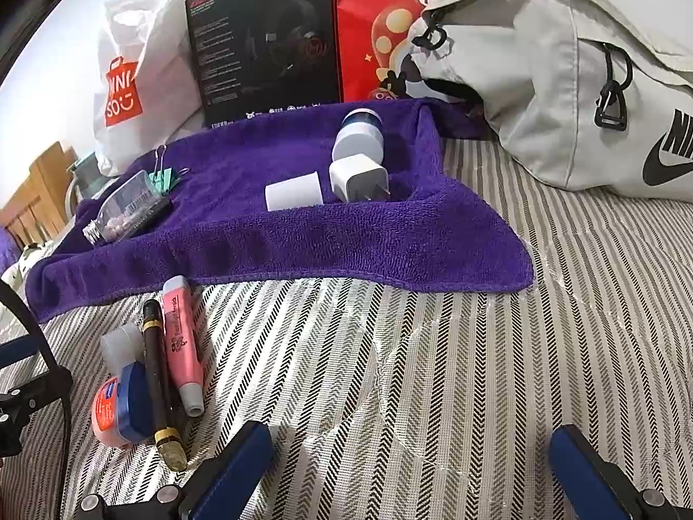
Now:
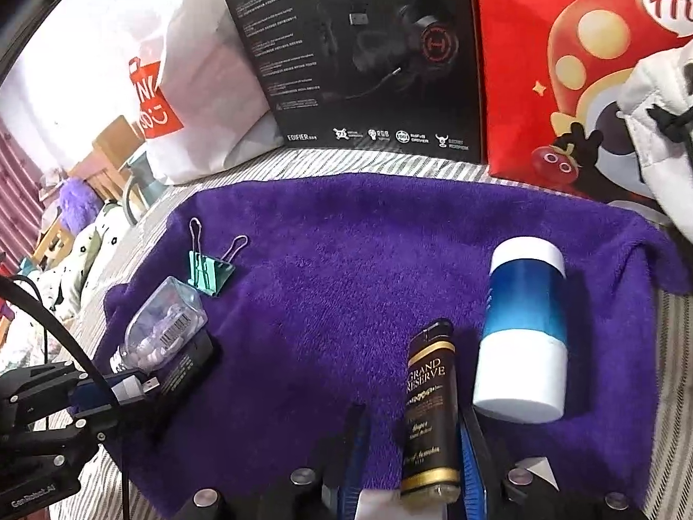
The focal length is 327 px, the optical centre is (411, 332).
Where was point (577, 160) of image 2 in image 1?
[394, 93]
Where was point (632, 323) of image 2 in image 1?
[420, 127]
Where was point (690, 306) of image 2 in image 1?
[482, 144]
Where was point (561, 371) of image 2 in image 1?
[375, 134]
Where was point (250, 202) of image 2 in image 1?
[193, 145]
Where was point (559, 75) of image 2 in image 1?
[378, 48]
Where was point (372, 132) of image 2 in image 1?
[272, 110]
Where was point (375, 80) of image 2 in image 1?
[277, 74]
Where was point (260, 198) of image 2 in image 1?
[201, 140]
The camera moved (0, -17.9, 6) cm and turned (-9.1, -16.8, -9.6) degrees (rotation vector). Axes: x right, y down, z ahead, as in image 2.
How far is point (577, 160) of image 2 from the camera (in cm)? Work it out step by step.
Match in image 1: (394, 93)
Lens distortion: too large to triangulate
Estimated depth ≈ 16.0 cm
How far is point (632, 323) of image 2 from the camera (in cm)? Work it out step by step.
Match in image 1: (420, 127)
Lens distortion: too large to triangulate
Estimated depth ≈ 11.6 cm
